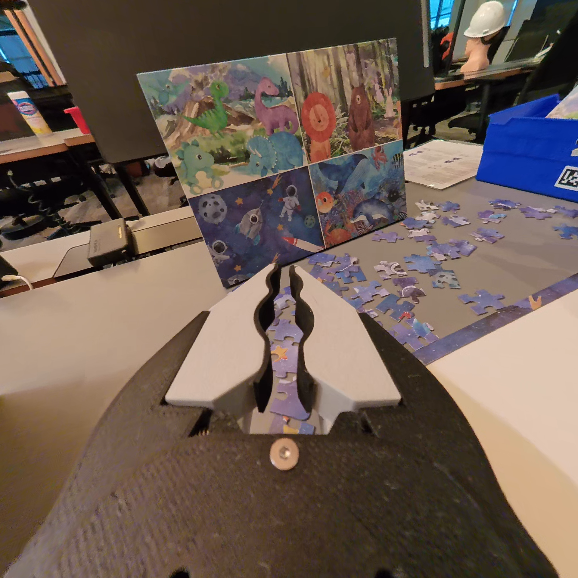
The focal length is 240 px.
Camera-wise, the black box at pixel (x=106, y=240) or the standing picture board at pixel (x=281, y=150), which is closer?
the standing picture board
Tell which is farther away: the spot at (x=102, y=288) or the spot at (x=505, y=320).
the spot at (x=102, y=288)
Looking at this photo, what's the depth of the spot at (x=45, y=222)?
about 221.7 cm
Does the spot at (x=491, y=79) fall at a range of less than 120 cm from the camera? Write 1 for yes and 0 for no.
0
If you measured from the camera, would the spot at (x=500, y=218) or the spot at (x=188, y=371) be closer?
the spot at (x=188, y=371)
